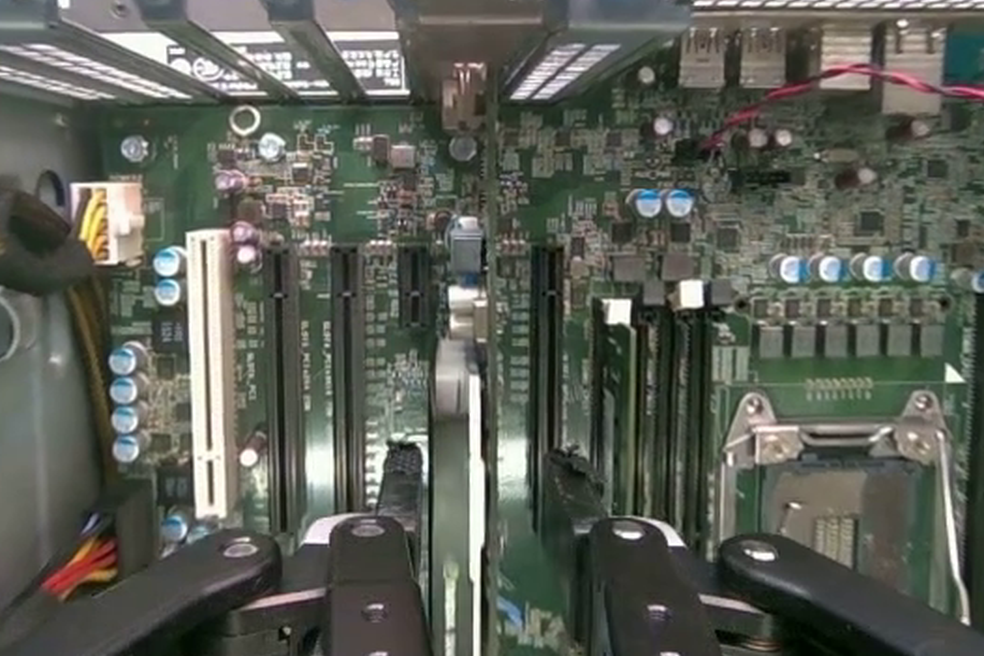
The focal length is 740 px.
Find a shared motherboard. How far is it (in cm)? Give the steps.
Pixel: (732, 316)
Endpoints: (116, 416), (975, 311)
Size in the image = √((975 − 116)² + (416 − 311)²) = 865 px
Actual size ≈ 27.3 cm
Depth = focal length × actual size / size in the image = 740 × 27.3 / 865 = 23.4 cm
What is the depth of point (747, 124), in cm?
22.8
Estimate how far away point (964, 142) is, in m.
0.231
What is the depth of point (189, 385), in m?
0.229
